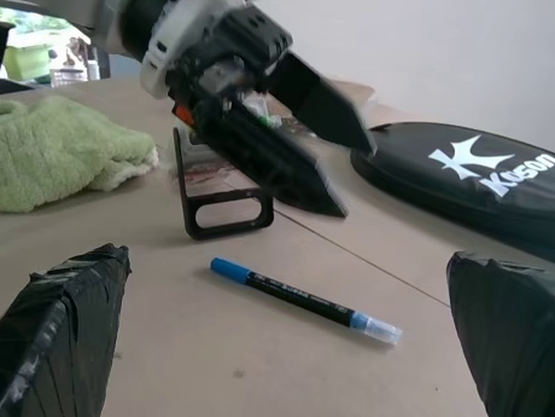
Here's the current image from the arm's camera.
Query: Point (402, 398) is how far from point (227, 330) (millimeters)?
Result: Straight line: 102 millimeters.
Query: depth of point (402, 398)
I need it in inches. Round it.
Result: It's about 10 inches away.
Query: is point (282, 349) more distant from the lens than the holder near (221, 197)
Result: No.
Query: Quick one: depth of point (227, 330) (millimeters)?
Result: Around 278 millimeters.
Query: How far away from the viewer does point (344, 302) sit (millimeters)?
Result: Somewhere near 308 millimeters.
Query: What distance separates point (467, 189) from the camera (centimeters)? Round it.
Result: I'd estimate 39 centimeters.
